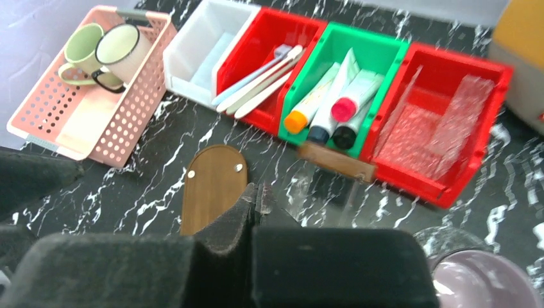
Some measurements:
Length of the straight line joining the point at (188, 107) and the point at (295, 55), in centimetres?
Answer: 21.4 cm
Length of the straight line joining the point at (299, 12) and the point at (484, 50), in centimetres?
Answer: 32.3 cm
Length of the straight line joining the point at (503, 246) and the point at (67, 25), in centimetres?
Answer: 83.6 cm
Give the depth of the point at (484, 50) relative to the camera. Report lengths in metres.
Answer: 0.427 m
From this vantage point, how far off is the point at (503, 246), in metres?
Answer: 0.329 m
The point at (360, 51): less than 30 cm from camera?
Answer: no
